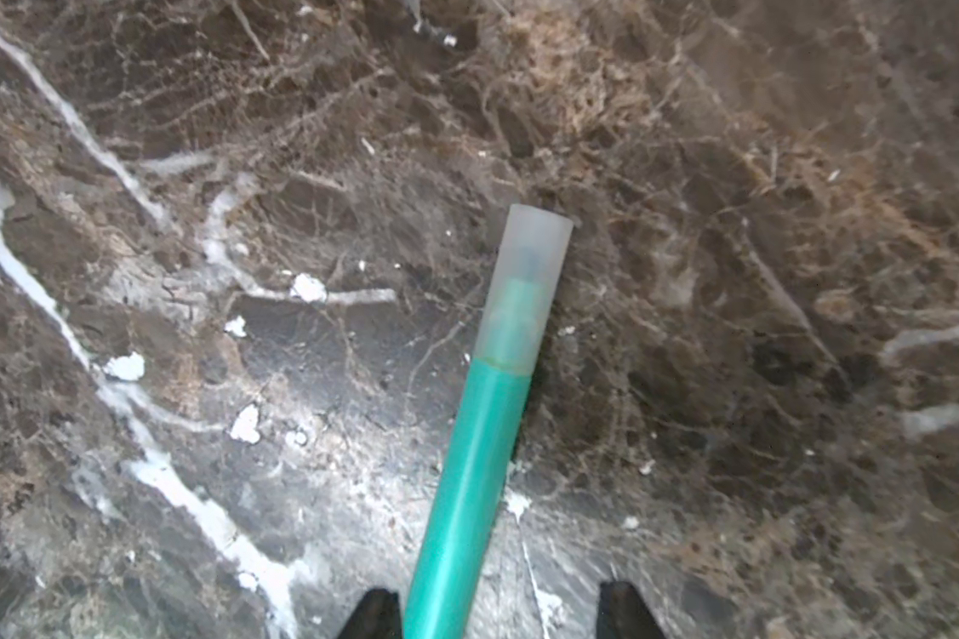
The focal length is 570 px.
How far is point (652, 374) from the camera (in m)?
0.14
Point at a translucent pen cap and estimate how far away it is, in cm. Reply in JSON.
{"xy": [537, 229], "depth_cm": 13.1}
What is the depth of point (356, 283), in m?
0.15
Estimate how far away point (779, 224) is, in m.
0.13
